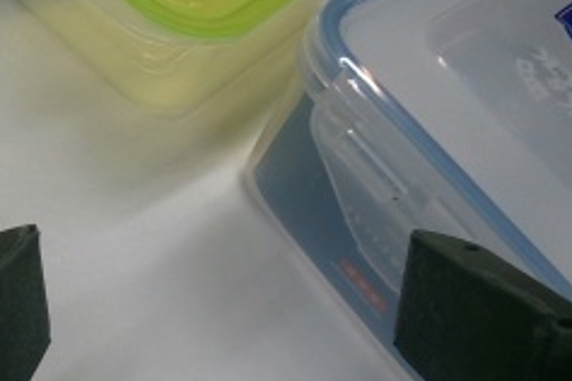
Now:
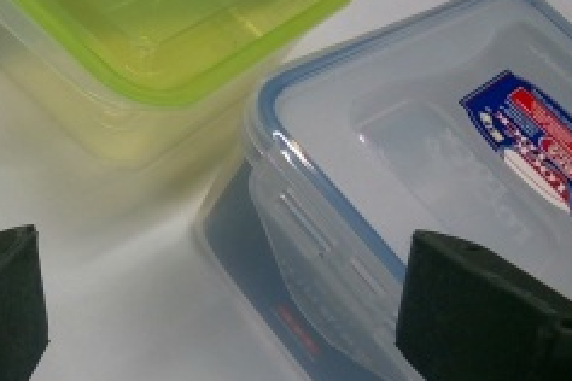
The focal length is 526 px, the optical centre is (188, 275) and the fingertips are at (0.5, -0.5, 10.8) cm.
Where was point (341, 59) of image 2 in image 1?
out of view
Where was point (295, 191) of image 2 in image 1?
[365, 125]
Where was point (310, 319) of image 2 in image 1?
[379, 271]
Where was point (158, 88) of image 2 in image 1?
[204, 17]
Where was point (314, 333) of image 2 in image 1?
[383, 288]
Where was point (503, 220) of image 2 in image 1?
out of view
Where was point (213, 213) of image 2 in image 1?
[267, 158]
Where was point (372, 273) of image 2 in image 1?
[457, 216]
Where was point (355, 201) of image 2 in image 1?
[437, 134]
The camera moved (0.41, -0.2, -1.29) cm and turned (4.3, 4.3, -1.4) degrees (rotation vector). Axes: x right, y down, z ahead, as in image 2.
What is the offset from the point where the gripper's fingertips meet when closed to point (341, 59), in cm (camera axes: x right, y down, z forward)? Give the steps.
Same point in image 1: out of view, so can't triangulate
Estimated depth ≈ 16.0 cm
Right of the camera = (x - centre x) × depth / focal length = (341 - 188) × 16.0 / 526 = 4.7 cm
Down from the camera = (y - centre y) × depth / focal length = (59 - 275) × 16.0 / 526 = -6.6 cm
From the fingertips = (right, down, depth) - fingertips = (4.7, -6.6, 16.0) - (0.5, -0.5, 10.8) = (4.2, -6.1, 5.2) cm
Would closing now pinch that exact spot? no
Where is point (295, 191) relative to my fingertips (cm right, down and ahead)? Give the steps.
Same point in image 1: (365, 125)
Lens distortion: small
With the camera's turn undone = (365, 125) rotated by (-4.3, -4.3, 1.4) degrees = (322, 173)
Shift in x = 322 - 295 = 27 px
Pixels from centre = 322 - 188 = 134 px
Depth = (focal length × move right - pixels from centre × move ahead) / shift = (526 × 0.41 - 134 × (-1.29)) / 27 = (215.66 - (-172.86)) / 27 = 388.52 / 27 = 14.4 cm
Right of the camera = (x - centre x) × depth / focal length = (295 - 188) × 14.4 / 526 = 2.9 cm
Down from the camera = (y - centre y) × depth / focal length = (191 - 275) × 14.4 / 526 = -2.3 cm
From the fingertips = (right, down, depth) - fingertips = (2.9, -2.3, 14.4) - (0.5, -0.5, 10.8) = (2.4, -1.8, 3.6) cm
Would closing now pinch that exact spot? no
